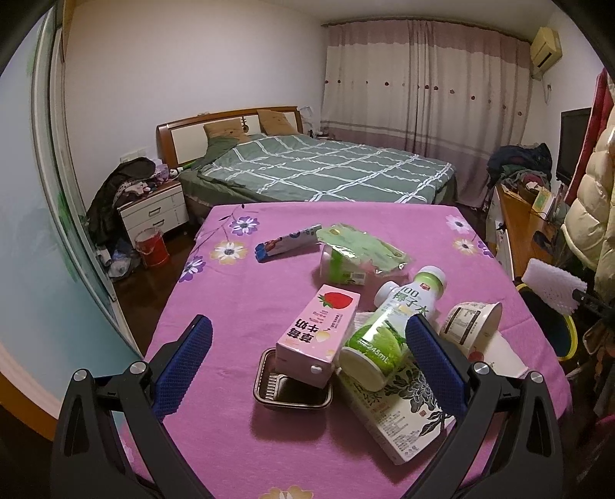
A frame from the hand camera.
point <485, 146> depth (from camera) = 2.08 meters.
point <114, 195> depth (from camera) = 1.39 meters.
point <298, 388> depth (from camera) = 0.21 meters.
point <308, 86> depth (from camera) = 2.90 meters.
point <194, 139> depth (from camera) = 2.00 meters.
